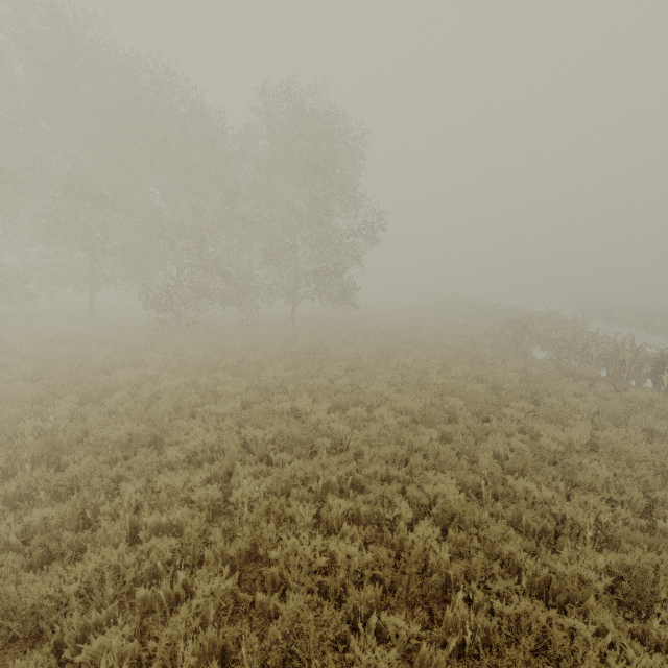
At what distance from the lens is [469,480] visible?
579 cm

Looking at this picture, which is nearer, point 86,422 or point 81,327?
point 86,422

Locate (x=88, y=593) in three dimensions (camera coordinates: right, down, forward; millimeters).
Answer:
(-2955, 3118, 4016)

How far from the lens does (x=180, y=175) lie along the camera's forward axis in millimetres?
17312

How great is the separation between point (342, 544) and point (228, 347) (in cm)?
1183

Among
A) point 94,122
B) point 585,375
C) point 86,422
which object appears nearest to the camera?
point 86,422

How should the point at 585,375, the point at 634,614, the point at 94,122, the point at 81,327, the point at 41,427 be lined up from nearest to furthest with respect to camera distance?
the point at 634,614 < the point at 41,427 < the point at 585,375 < the point at 94,122 < the point at 81,327

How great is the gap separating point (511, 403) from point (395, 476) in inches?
201

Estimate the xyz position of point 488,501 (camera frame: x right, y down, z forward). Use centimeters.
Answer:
(268, 290, 577)

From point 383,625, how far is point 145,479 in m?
4.41

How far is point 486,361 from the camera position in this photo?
47.2 ft

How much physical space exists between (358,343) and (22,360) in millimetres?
13213

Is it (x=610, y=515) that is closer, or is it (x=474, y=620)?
(x=474, y=620)

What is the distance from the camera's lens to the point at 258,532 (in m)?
4.59

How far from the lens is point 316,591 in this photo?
3.96m

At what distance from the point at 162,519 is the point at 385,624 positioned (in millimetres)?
3373

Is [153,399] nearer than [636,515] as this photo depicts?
No

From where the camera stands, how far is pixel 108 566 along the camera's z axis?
4.11 m

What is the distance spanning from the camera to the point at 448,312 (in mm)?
34344

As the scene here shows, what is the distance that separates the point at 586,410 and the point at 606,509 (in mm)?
5095

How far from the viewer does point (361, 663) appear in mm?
3273

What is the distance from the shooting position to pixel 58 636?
11.0 ft
